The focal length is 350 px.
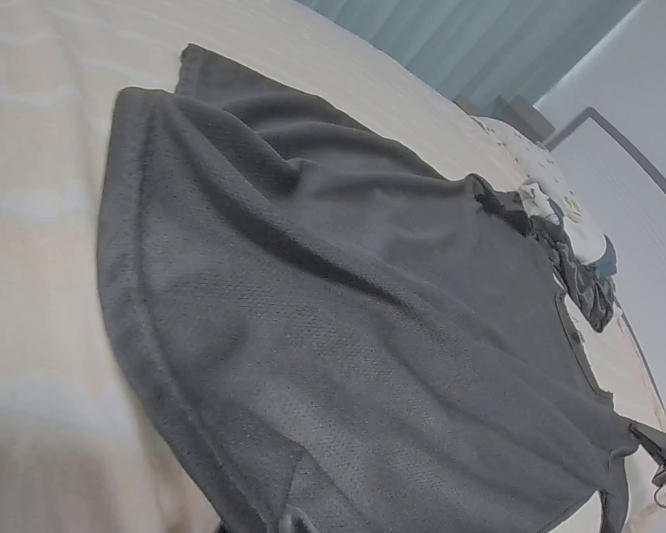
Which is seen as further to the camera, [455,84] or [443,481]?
[455,84]

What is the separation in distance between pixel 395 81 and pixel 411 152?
559mm

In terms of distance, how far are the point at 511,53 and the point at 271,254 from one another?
204.6cm

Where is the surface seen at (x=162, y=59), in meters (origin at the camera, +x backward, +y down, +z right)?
(-0.240, -0.171, -0.126)

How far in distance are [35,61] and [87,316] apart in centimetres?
19.1

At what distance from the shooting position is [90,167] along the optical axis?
0.434 feet

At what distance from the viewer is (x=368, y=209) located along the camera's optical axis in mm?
252

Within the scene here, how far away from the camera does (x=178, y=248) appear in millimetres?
126

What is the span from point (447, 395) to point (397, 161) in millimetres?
248

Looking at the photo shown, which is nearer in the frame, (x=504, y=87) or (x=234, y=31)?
(x=234, y=31)

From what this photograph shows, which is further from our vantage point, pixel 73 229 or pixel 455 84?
pixel 455 84

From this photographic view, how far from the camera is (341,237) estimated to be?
0.672 feet

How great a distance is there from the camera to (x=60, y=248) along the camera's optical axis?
0.337ft

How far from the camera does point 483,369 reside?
20.8 centimetres

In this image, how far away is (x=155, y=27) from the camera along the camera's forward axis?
278mm

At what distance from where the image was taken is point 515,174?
1105 mm

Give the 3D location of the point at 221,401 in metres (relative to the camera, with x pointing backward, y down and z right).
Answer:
(-0.102, 0.044, -0.036)

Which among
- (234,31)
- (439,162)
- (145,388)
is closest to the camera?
(145,388)

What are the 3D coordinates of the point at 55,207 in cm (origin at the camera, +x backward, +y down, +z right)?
(-11.1, -2.8, -10.7)

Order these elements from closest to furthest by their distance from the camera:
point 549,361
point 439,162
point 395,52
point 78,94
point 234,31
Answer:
point 78,94 → point 549,361 → point 234,31 → point 439,162 → point 395,52

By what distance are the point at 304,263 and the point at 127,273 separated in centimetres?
8.1

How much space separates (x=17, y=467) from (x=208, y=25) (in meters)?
0.46

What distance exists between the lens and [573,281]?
0.61 m
